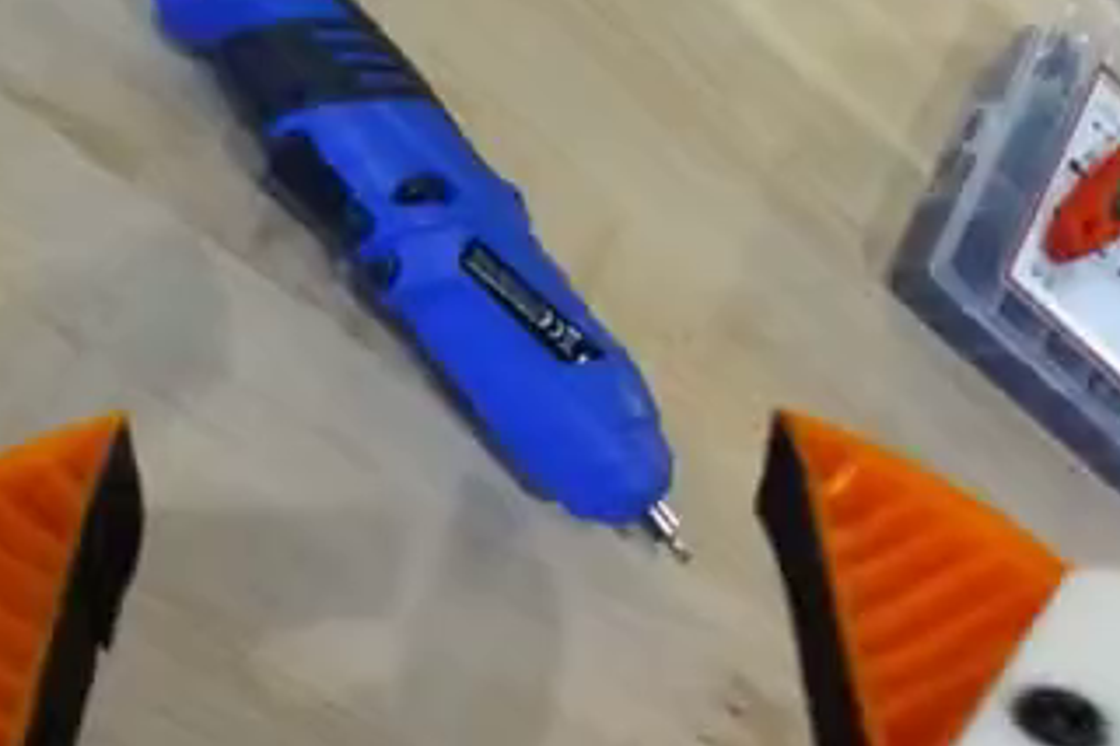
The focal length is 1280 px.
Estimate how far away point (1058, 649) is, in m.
0.126
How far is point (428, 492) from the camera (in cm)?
38.5
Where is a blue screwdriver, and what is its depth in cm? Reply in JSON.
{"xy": [418, 218], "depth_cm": 35.2}
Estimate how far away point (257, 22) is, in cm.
34.8
